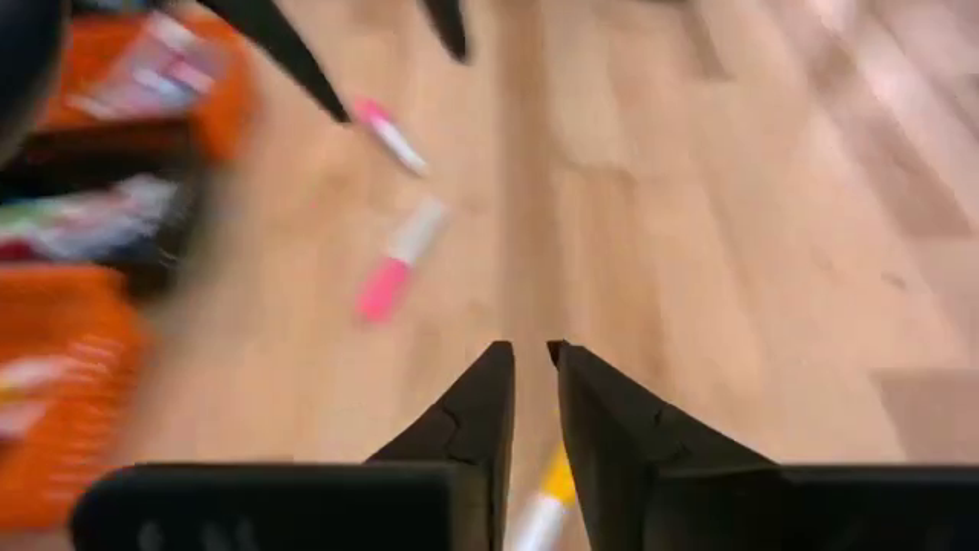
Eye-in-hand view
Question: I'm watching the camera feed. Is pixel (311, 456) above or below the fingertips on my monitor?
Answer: below

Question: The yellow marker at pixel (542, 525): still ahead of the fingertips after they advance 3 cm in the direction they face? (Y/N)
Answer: Y

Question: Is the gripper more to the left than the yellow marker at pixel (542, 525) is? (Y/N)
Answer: Y

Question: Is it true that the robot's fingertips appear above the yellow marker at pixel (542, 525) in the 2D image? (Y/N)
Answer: Y

